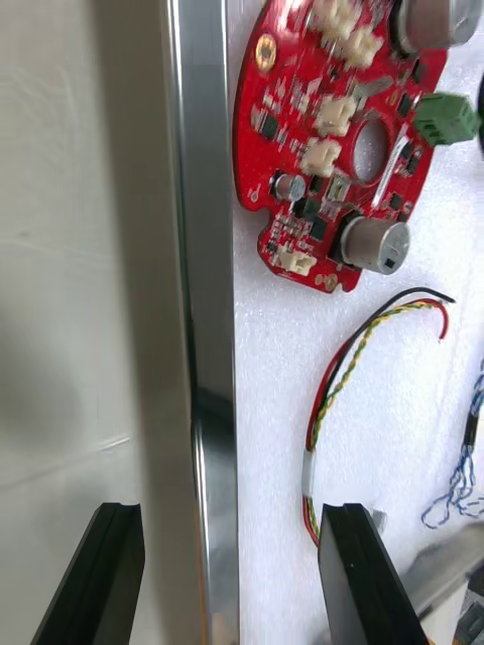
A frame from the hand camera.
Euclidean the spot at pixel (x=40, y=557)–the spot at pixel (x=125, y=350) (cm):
7.1
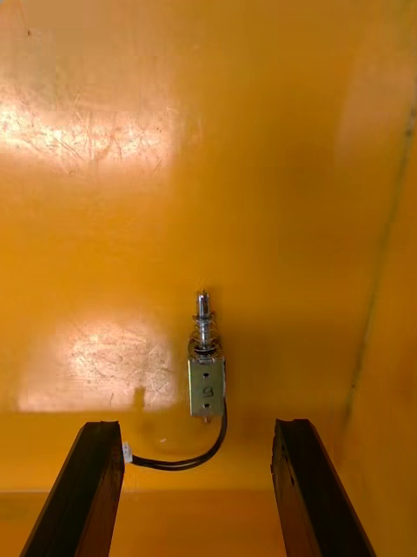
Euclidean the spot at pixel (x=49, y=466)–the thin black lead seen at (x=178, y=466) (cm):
6.4
